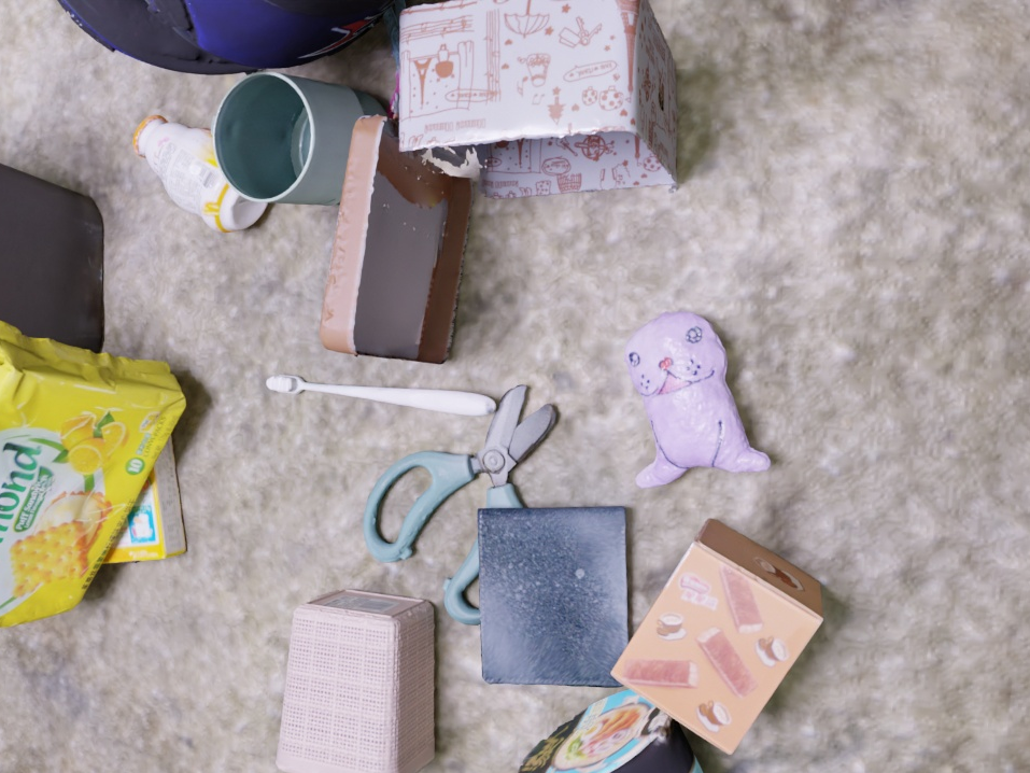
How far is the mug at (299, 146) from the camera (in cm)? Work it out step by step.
Edges: (216, 114), (386, 114)
Actual size parallel to the image plane: about 11.6 cm
Apparent size = 386 - 216 = 170 px
Focal length: about 990 px
Distance = focal length * actual size / apparent size = 990 * 11.6 / 170 = 67.6 cm
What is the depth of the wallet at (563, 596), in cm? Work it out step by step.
Edges: (552, 508), (552, 685)
Actual size parallel to the image plane: about 11.6 cm
Apparent size = 685 - 508 = 177 px
Distance = focal length * actual size / apparent size = 990 * 11.6 / 177 = 64.9 cm
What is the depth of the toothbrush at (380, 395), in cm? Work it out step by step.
Edges: (265, 382), (496, 406)
Actual size parallel to the image plane: about 16.5 cm
Apparent size = sqrt((496 - 265)^2 + (406 - 382)^2) = 232 px
Distance = focal length * actual size / apparent size = 990 * 16.5 / 232 = 70.4 cm
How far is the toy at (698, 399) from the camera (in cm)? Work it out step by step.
Edges: (680, 311), (703, 466)
Actual size parallel to the image plane: about 9.7 cm
Apparent size = sqrt((703 - 680)^2 + (466 - 311)^2) = 157 px
Distance = focal length * actual size / apparent size = 990 * 9.7 / 157 = 61.2 cm
